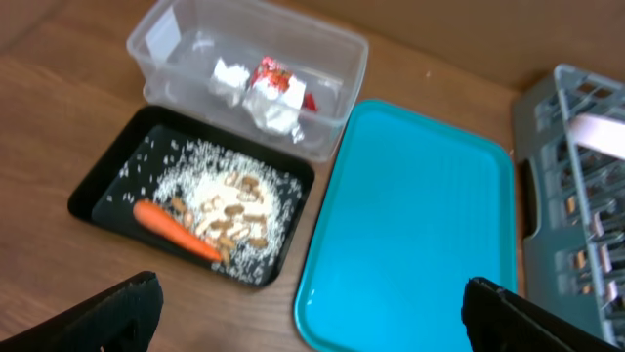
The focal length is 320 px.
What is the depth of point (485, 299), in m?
0.084
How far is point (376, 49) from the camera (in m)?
0.660
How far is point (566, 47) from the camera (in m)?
0.586
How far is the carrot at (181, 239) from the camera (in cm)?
40.8
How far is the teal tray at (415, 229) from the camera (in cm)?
47.6
